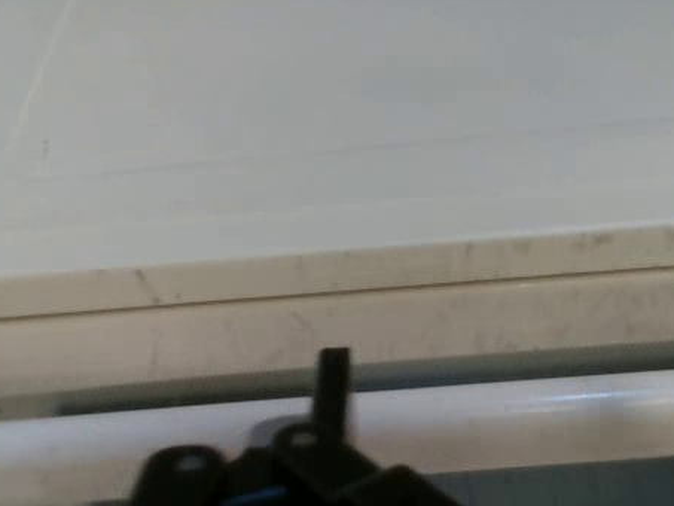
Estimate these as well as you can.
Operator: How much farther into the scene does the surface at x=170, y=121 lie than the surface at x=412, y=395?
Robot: 3.5 inches
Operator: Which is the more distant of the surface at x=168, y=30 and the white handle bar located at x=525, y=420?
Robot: The surface at x=168, y=30
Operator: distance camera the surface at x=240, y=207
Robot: 11.3 inches
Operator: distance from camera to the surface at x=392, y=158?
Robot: 11.9 inches
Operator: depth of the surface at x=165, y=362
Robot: 11.2 inches
